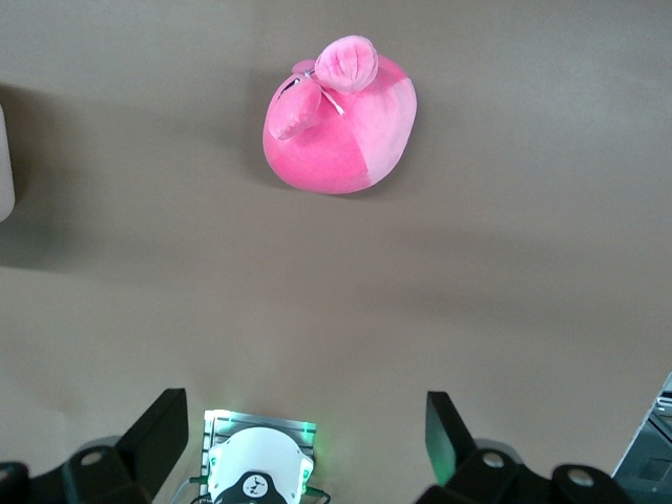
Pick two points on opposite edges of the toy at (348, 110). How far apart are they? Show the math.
Actual span ≈ 17.9 cm
Edges: (287, 183), (392, 60)
Span in pixels = √((392 - 287)² + (183 - 60)²) = 162 px
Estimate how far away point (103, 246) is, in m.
0.595
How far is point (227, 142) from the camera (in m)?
0.545
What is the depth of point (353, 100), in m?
0.389
